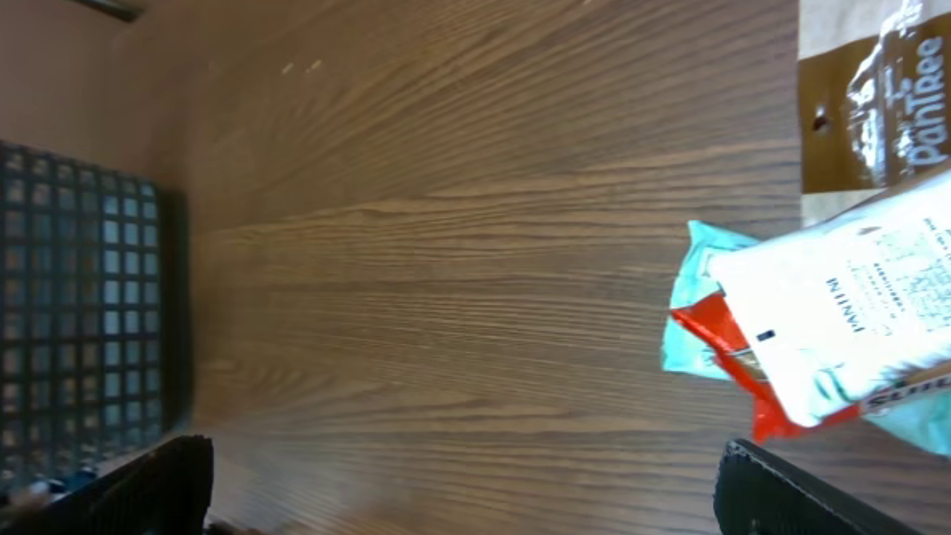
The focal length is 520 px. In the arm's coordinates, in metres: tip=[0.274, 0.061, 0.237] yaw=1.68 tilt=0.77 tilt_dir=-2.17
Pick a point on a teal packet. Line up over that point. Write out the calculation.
Teal packet: pixel (921, 421)
Spot straight below the gripper: (713, 359)
Gap right in the picture ≈ 0.082 m
Gap up in the picture ≈ -0.022 m
Picture right, in the arm's axes = (cos(yaw), sin(yaw)) = (cos(1.68), sin(1.68)) = (-0.109, 0.994)
Picture up, in the arm's axes = (-sin(yaw), cos(yaw)) = (-0.994, -0.109)
Move = gap right · picture right + gap up · picture up = 0.082 · (-0.109, 0.994) + (-0.022) · (-0.994, -0.109) = (0.013, 0.084) m
New position = tip + move = (0.274, 0.061) + (0.013, 0.084) = (0.287, 0.145) m
Distance to move = √(0.013² + 0.084²) = 0.085 m
Already lined up (within 0.02 m)? 0.085 ≥ 0.02, so no
